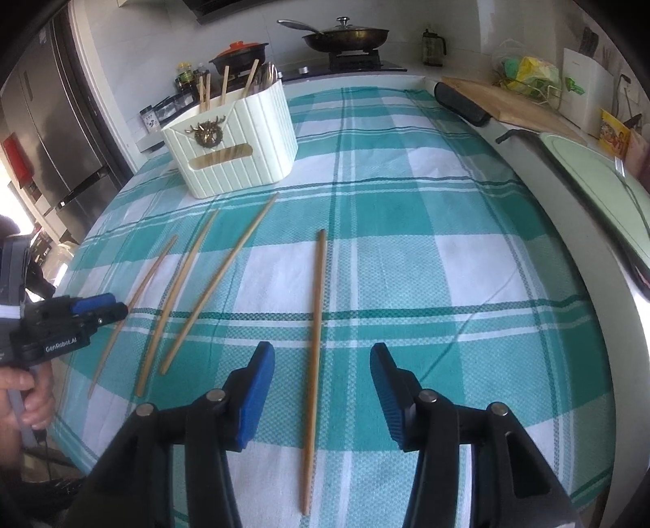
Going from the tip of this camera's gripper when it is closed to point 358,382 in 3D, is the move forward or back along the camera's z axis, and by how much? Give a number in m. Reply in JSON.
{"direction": "forward", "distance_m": 0.023}

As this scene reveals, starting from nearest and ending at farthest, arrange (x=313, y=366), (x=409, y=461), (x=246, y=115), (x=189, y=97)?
(x=409, y=461), (x=313, y=366), (x=246, y=115), (x=189, y=97)

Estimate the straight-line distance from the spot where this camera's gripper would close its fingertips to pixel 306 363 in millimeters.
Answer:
43

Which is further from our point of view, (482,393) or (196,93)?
(196,93)

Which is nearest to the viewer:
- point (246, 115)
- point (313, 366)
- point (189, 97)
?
point (313, 366)

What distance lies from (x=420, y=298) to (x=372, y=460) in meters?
0.120

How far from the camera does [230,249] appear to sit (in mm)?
247

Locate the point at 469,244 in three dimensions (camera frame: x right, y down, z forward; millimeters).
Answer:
(136, -34, 198)

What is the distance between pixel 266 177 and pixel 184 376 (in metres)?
0.252

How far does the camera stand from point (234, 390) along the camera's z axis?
8.0 cm

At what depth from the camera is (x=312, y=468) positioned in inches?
4.79

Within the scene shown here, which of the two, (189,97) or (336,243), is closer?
(336,243)

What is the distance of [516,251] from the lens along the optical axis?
0.600 ft

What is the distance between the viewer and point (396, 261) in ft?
0.660

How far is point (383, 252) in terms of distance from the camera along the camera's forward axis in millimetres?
210

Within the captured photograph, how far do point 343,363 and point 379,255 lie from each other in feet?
0.318

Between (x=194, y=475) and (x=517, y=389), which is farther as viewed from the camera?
(x=517, y=389)

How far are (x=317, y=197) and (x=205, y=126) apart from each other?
16.5 cm

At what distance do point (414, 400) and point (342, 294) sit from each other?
0.124 metres

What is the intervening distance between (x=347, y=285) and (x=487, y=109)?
369mm

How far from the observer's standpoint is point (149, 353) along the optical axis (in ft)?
0.614

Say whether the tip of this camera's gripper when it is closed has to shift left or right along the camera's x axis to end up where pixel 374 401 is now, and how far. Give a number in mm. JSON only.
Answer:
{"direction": "right", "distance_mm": 33}

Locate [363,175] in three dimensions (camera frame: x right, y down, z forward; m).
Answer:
(0.052, -0.130, 0.284)

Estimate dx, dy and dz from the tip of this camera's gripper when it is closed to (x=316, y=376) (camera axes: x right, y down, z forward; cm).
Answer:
(-0.4, 2.7, 2.9)

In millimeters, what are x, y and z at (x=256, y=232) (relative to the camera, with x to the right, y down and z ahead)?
(-68, -51, 254)

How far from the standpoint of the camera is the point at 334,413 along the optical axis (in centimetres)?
14.2

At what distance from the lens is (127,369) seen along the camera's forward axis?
0.587 ft
